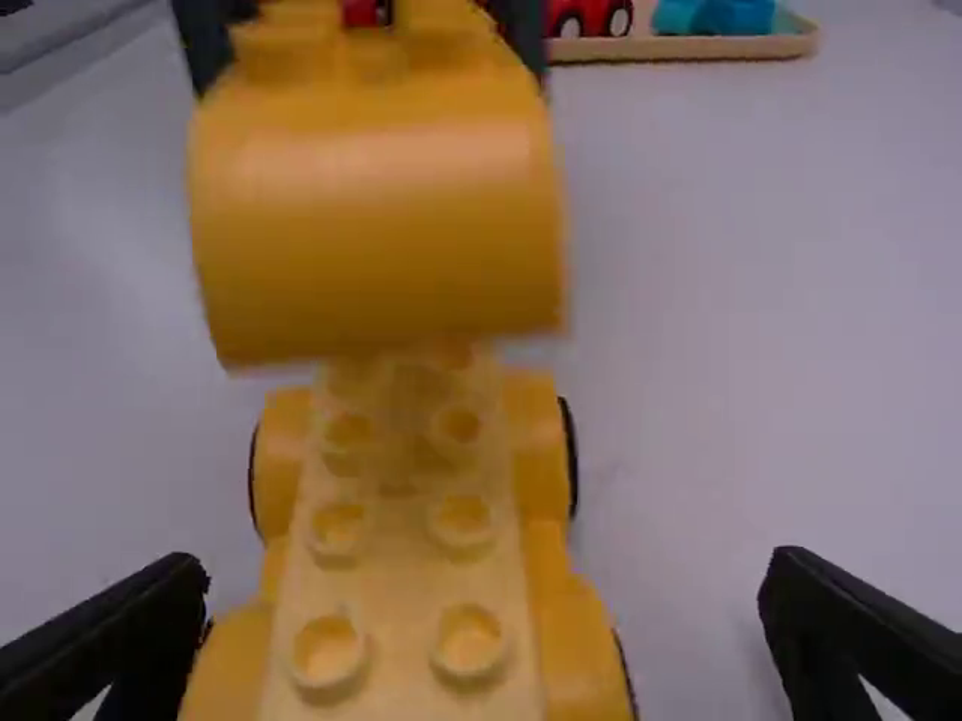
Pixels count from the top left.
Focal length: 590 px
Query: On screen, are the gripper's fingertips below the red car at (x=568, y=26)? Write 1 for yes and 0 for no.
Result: 1
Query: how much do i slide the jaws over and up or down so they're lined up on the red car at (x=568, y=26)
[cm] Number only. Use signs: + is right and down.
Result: [+5.3, -10.6]
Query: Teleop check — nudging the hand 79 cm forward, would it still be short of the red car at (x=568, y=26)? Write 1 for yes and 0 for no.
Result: 0
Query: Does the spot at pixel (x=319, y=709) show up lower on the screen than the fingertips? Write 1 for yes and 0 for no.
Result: 1
